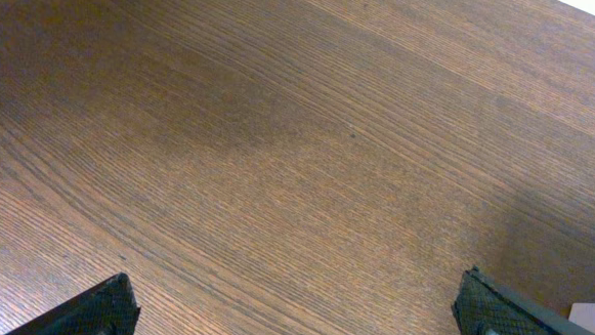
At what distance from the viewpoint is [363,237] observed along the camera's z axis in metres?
0.25

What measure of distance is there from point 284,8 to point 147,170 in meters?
0.20

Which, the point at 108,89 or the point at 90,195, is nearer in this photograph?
the point at 90,195

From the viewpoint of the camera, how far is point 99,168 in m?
0.26

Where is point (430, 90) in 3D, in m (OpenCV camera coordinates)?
(0.120, -0.069, 0.299)

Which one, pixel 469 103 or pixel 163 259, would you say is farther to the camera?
pixel 469 103

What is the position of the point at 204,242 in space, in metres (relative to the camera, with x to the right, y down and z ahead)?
(-0.067, 0.054, 0.239)

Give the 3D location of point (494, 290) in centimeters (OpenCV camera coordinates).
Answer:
(4.7, 3.0, 7.8)

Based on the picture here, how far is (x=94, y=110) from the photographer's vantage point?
275 millimetres

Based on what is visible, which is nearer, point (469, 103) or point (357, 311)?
point (357, 311)

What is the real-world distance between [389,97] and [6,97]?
1.059ft

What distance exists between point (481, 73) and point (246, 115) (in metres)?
0.22

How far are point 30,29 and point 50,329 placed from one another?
345 millimetres

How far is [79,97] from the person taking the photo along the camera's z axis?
27.8 centimetres

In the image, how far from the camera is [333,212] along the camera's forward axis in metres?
0.25

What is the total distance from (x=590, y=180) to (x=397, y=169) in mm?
164

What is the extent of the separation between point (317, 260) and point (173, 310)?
104 mm

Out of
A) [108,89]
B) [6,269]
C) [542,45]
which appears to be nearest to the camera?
[6,269]

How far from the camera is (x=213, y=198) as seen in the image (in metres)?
0.25

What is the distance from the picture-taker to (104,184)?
0.25 m

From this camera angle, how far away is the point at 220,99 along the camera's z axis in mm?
284

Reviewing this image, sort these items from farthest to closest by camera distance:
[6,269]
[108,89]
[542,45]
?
[542,45] → [108,89] → [6,269]

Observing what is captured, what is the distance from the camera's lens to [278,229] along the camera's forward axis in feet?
0.81
